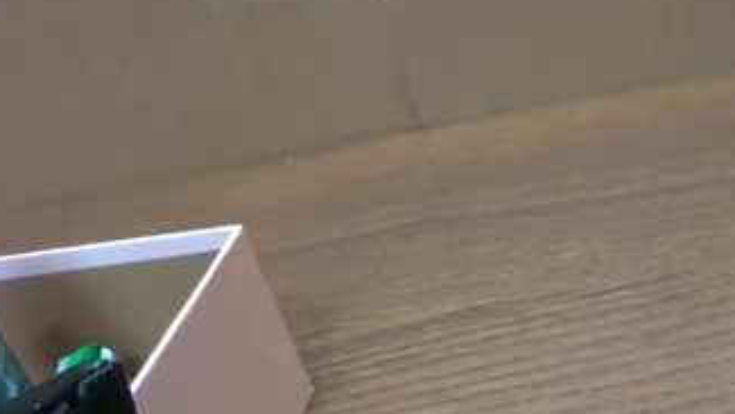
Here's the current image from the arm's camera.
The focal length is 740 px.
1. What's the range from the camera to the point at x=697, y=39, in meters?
0.556 meters
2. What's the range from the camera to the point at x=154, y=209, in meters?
0.659 meters
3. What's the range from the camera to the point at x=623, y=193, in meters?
0.464 meters
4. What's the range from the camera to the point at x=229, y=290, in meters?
0.331 meters
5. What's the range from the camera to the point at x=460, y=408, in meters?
0.355 meters
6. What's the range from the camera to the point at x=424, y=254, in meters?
0.475 meters
